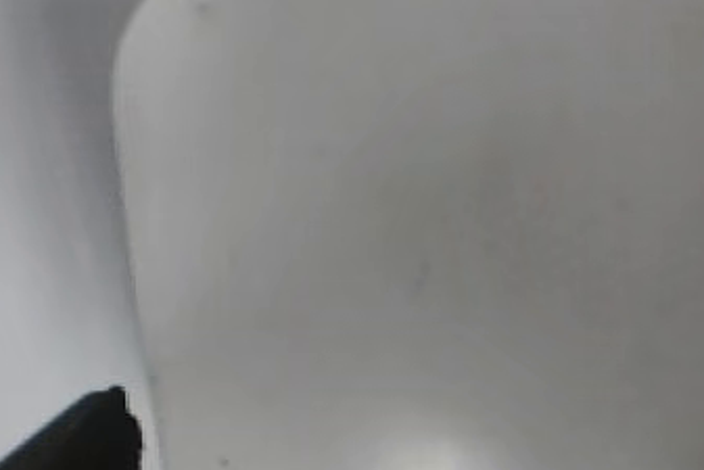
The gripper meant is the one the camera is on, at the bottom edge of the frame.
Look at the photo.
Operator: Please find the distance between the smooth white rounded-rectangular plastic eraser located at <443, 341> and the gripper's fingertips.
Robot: 2.3 cm
